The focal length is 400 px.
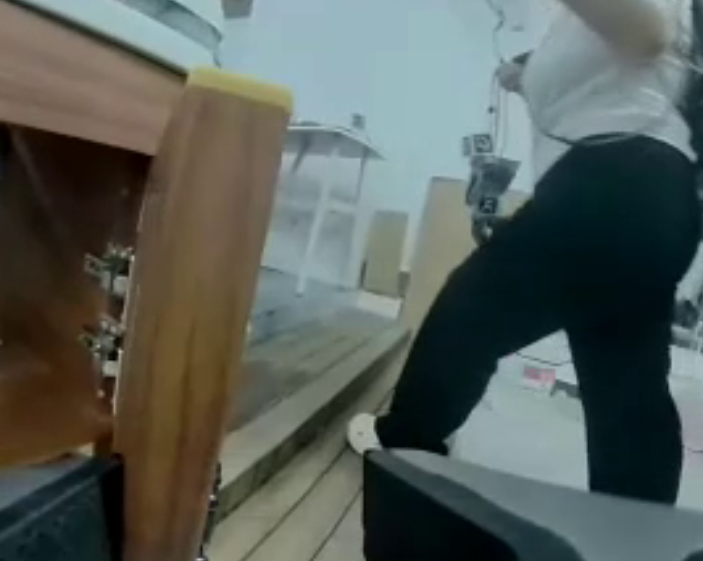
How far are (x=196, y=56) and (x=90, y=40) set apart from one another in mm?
97

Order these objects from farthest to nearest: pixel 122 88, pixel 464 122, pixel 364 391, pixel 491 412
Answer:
1. pixel 464 122
2. pixel 491 412
3. pixel 364 391
4. pixel 122 88

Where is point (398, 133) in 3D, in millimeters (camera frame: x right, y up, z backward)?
(289, 830, -2228)

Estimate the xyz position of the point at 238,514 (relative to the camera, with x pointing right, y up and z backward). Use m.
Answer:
(-0.185, -0.427, -0.645)

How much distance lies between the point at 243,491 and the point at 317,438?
331 mm

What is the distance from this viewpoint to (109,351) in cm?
27.8

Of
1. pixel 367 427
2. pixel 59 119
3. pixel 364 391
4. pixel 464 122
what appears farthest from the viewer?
pixel 464 122

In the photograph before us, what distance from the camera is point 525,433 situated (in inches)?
60.38

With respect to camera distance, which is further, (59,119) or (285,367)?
(285,367)

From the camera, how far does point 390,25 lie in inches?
85.76

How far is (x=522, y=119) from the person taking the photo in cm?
203.0

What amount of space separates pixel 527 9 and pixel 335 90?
120.0 cm

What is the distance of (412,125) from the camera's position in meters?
2.20

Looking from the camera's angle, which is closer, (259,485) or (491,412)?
(259,485)

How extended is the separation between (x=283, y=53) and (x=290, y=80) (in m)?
0.21

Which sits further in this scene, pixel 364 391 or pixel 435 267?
pixel 435 267

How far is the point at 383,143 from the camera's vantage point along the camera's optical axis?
2260mm

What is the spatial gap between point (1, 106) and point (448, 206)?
2143mm

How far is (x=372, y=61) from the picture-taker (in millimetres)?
2233

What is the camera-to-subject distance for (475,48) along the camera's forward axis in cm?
206.2

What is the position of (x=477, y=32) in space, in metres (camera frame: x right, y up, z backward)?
(0.763, 1.354, -2.047)

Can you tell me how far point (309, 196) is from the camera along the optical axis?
209.9 centimetres

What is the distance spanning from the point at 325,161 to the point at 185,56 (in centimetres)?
185.0
